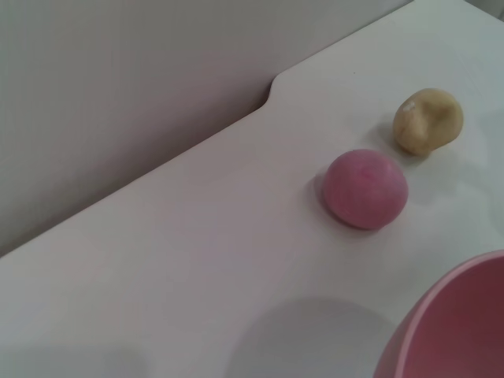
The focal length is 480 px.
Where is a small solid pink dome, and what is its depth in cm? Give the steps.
Location: (365, 188)
Endpoints: (328, 170), (403, 207)
Span in pixels = sqrt((403 - 328)^2 + (207 - 170)^2) = 84 px
Real span: about 6.4 cm
Distance = focal length * real span / span in pixels = 480 * 6.4 / 84 = 36.6 cm
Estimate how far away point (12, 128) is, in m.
0.28
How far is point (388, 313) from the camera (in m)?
0.33
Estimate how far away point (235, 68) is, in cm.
42.6
